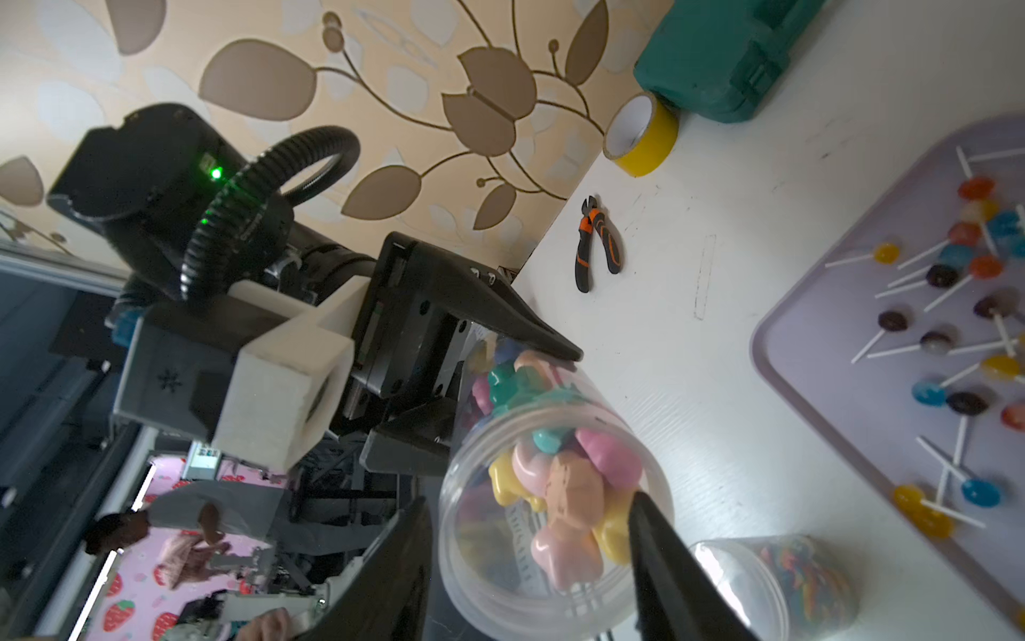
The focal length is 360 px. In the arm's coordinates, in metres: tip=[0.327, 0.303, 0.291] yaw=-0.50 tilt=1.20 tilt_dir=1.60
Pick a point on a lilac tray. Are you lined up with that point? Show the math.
Lilac tray: at (856, 401)
Spot straight below the gripper: (557, 518)
Error right in the image ~ 0.028 m
Error up in the image ~ 0.065 m
Image right, in the arm's axes = (cos(yaw), sin(yaw)) = (cos(-0.50), sin(-0.50)) = (0.878, -0.479)
Image up, in the arm's axes = (-sin(yaw), cos(yaw)) = (0.479, 0.878)
Move = error right * image right + error up * image up = 0.028 * (0.878, -0.479) + 0.065 * (0.479, 0.878) = (0.056, 0.044) m
New position = tip + move = (0.327, 0.303) + (0.056, 0.044) = (0.383, 0.347) m
Length of the move = sqrt(0.056**2 + 0.044**2) = 0.071 m
Lined up (within 0.02 m)? 0.071 >= 0.02, so no
